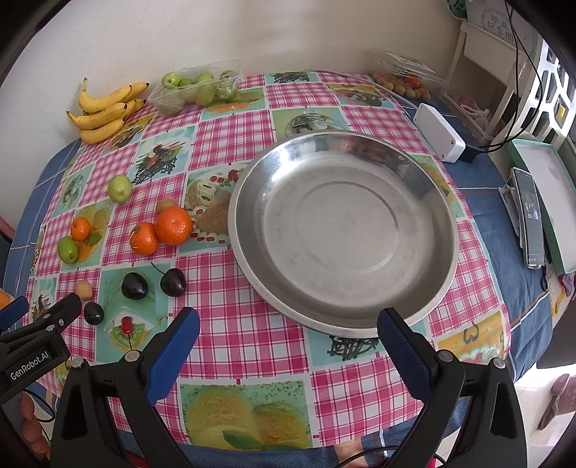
Q: Distance between the point at (399, 217) and the steel dish at pixel (342, 230) please
A: 0.073 m
Q: Tell me the distance from the viewpoint to the steel dish at pixel (342, 230).
A: The depth is 0.221 m.
Q: Which is further into the scene, the point at (199, 224) or the point at (287, 373)?
A: The more distant is the point at (199, 224).
Q: Is the camera more than 0.06 m away from the point at (387, 422)? (Y/N)
A: Y
Q: Work out how far the point at (399, 217) is from the camera's viewpoint.
A: Roughly 0.225 m from the viewpoint.
Q: How far does the point at (206, 342) lie from the point of view of this shot?
A: About 0.176 m.
